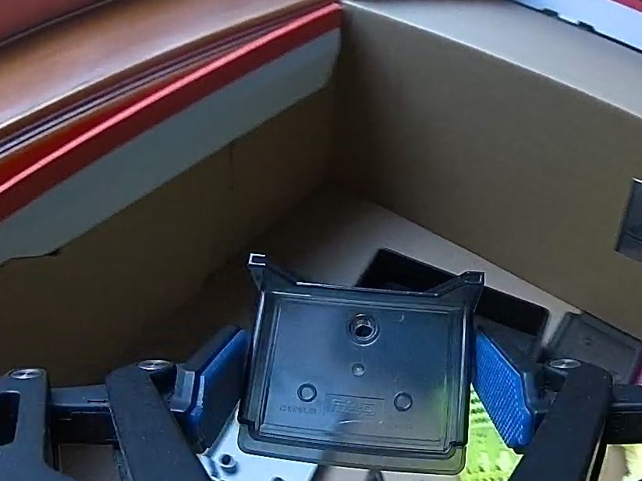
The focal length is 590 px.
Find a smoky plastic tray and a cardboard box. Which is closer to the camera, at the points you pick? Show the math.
Smoky plastic tray: pixel (356, 376), depth ≈ 12.7 cm
Cardboard box: pixel (434, 119), depth ≈ 30.4 cm
Depths: 12.7 < 30.4
Answer: smoky plastic tray
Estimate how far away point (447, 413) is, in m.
0.12
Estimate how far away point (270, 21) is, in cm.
33.0
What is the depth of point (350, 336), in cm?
13.2
